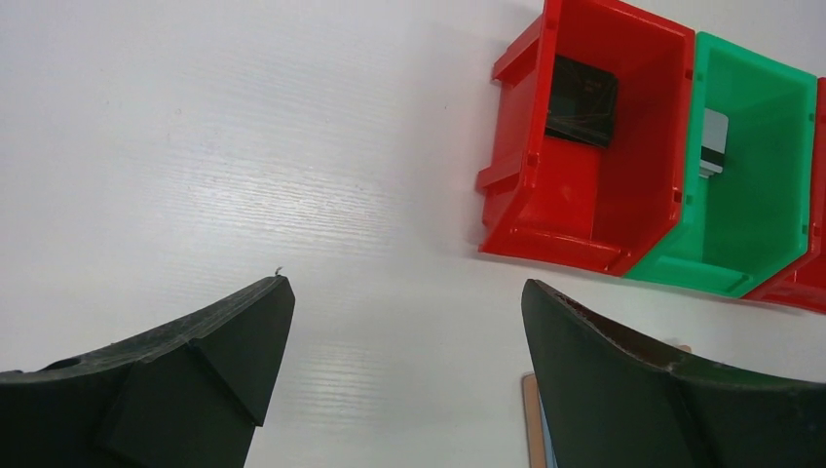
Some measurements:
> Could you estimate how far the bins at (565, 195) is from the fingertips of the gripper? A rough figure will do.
24cm.
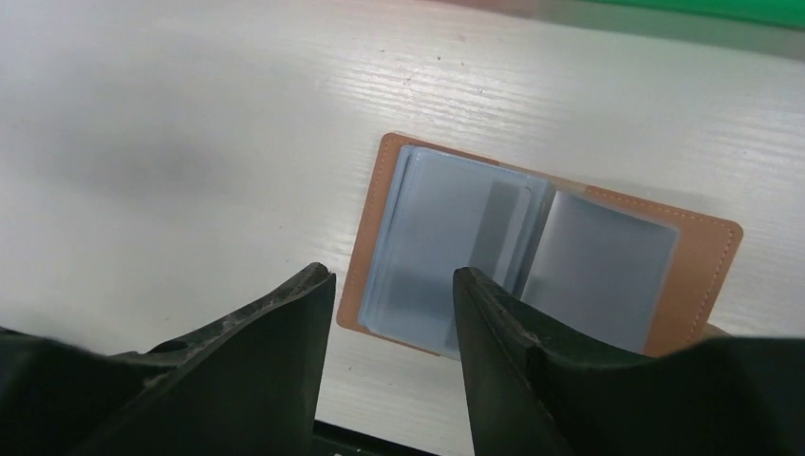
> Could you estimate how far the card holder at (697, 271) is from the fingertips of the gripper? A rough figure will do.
15cm.
